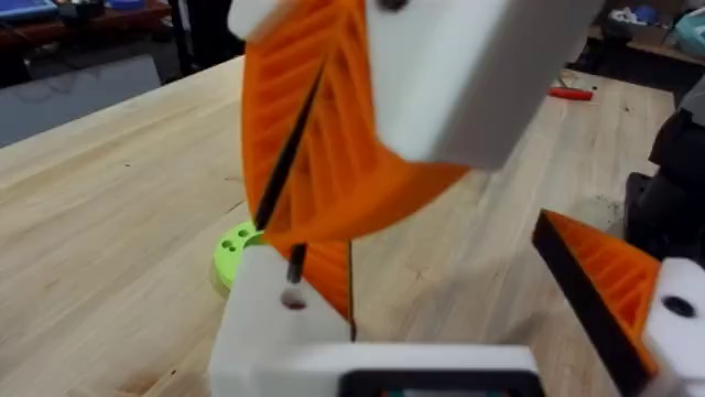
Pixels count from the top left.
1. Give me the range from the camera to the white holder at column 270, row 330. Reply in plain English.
It's 10.4 cm away.
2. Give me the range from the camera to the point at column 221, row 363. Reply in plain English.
It's 10.5 cm away.
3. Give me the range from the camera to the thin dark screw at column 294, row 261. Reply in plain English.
It's 12.9 cm away.
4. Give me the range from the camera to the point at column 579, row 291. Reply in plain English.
It's 13.4 cm away.
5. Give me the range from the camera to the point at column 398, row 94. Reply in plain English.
It's 8.5 cm away.
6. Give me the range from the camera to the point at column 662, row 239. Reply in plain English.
It's 40.9 cm away.
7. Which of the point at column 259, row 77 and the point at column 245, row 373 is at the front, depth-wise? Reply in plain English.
The point at column 245, row 373 is in front.
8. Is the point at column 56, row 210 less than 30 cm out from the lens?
no
